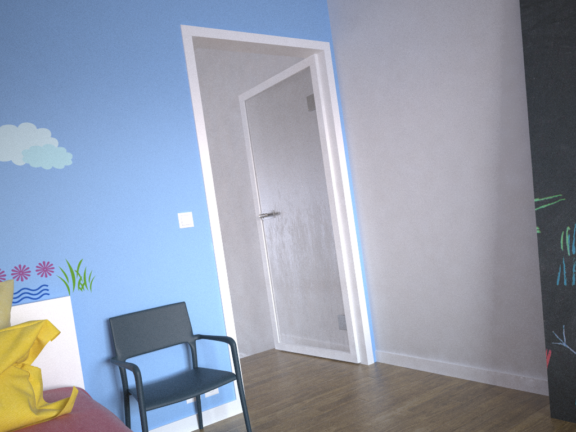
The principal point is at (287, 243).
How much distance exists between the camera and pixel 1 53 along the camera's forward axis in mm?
2191

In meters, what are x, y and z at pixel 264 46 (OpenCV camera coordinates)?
(-0.14, -1.19, 3.01)

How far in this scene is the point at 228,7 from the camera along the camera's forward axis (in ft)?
9.33

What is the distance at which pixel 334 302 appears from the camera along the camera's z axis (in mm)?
3434

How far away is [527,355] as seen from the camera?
8.00 feet

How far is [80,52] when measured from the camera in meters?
2.38

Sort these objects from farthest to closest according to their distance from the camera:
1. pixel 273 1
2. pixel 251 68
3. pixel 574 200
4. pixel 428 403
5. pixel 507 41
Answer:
1. pixel 251 68
2. pixel 273 1
3. pixel 428 403
4. pixel 507 41
5. pixel 574 200

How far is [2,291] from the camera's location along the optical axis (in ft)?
6.52

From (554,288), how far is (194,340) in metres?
1.68

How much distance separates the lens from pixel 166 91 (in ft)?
8.56

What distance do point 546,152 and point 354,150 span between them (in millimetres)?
1327

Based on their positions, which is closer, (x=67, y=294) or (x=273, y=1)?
(x=67, y=294)

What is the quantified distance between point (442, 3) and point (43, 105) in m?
2.03

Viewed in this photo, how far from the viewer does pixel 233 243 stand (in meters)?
4.78

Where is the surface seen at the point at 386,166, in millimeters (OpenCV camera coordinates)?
(598, -470, 3035)

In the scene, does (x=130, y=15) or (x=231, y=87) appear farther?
(x=231, y=87)

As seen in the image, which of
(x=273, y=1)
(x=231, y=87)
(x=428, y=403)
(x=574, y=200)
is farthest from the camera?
(x=231, y=87)

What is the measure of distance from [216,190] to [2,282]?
3.00 metres

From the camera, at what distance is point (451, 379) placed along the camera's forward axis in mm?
2785

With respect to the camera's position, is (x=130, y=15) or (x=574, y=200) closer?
(x=574, y=200)

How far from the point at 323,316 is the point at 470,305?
1157mm

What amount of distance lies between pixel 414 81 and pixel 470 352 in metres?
1.53

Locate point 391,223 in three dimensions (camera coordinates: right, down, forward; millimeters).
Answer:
(638, -122, 3061)
